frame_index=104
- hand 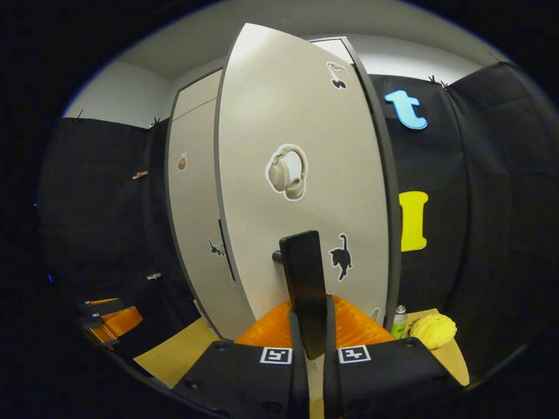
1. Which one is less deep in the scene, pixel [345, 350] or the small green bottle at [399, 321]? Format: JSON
{"value": "pixel [345, 350]"}
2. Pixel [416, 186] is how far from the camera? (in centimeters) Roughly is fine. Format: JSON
{"value_cm": 43}
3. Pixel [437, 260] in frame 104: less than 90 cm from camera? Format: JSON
{"value": true}
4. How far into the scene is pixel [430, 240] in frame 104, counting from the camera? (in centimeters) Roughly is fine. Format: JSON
{"value_cm": 42}
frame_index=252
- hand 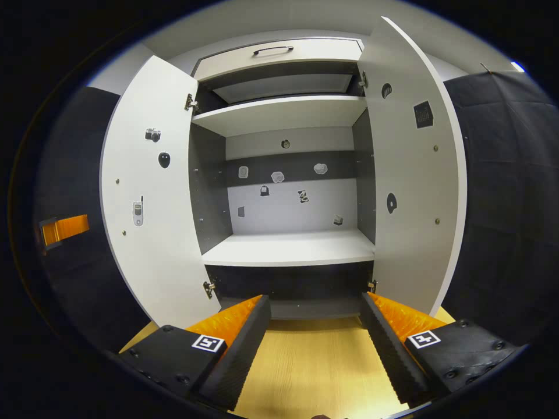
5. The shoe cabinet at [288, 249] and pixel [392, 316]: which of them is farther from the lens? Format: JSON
{"value": "shoe cabinet at [288, 249]"}
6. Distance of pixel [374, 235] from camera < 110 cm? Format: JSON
{"value": true}
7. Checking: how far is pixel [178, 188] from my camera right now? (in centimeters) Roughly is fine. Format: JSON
{"value_cm": 43}
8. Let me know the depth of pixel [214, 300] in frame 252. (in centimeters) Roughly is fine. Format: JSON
{"value_cm": 52}
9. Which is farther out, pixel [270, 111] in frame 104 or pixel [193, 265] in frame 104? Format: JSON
{"value": "pixel [193, 265] in frame 104"}
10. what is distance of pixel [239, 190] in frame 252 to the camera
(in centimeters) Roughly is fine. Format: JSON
{"value_cm": 76}
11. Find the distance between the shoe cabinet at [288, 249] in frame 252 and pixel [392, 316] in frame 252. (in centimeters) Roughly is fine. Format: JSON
{"value_cm": 45}
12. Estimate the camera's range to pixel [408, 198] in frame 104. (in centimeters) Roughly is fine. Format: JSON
{"value_cm": 43}
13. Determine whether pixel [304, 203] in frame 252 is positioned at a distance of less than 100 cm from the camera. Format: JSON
{"value": true}
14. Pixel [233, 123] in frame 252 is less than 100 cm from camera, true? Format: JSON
{"value": true}
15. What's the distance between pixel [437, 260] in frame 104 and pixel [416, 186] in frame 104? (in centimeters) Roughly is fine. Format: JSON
{"value_cm": 29}
